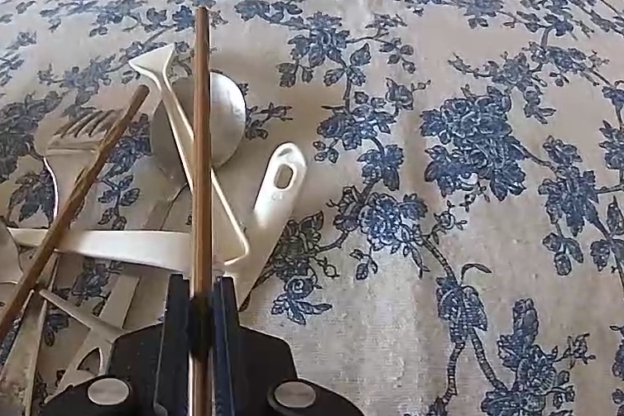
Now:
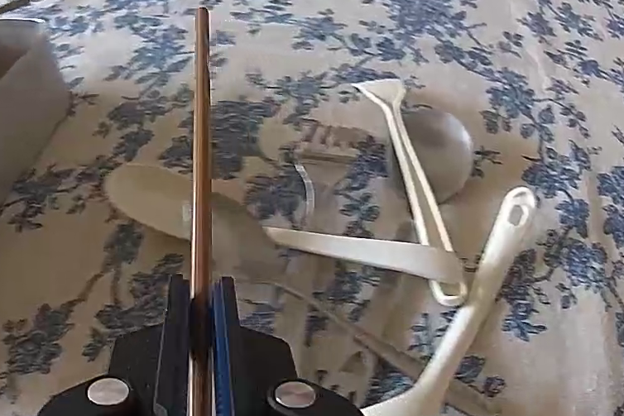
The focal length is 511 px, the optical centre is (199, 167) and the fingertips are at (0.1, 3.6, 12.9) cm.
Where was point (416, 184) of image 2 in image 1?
[184, 158]
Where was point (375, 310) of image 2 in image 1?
[116, 303]
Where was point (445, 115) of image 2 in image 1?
[218, 77]
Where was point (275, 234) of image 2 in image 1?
[17, 235]
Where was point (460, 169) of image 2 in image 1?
[228, 134]
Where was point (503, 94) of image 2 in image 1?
[309, 42]
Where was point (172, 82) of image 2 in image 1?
out of view
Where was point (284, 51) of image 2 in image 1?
[79, 41]
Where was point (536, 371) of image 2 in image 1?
[315, 360]
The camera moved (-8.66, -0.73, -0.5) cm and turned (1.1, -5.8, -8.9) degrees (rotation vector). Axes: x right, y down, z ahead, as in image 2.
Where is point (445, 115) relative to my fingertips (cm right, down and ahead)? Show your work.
Match in image 1: (218, 77)
Lens distortion: too large to triangulate
Depth ≈ 23.3 cm
Right of the camera ≈ 12.3 cm
Down from the camera ≈ -2.6 cm
From the fingertips = (right, down, depth) - fingertips = (12.3, -2.6, 23.3) - (0.1, 3.6, 12.9) = (12.2, -6.2, 10.4) cm
Would the fingertips close on that exact spot? no
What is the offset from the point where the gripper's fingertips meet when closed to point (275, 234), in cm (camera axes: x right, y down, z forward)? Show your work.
Match in image 1: (17, 235)
Lens distortion: small
With the camera's turn undone = (17, 235) rotated by (-1.1, 5.8, 8.9) degrees = (64, 218)
Shift in x = 64 - 275 = -211 px
Pixels from centre = 64 - 199 = -135 px
Depth = (focal length · move right - pixels from centre · move ahead) / shift = (511 · (-8.66) - (-135) · (-0.5)) / (-211) = (-4425.26 - 67.5) / (-211) = -4492.76 / (-211) = 21.3 cm
Right of the camera = (x - centre x) · depth / focal length = (275 - 199) · 21.3 / 511 = 3.2 cm
Down from the camera = (y - centre y) · depth / focal length = (234 - 167) · 21.3 / 511 = 2.8 cm
From the fingertips = (right, down, depth) - fingertips = (3.2, 2.8, 21.3) - (0.1, 3.6, 12.9) = (3.1, -0.8, 8.4) cm
Would the fingertips close on that exact spot? no
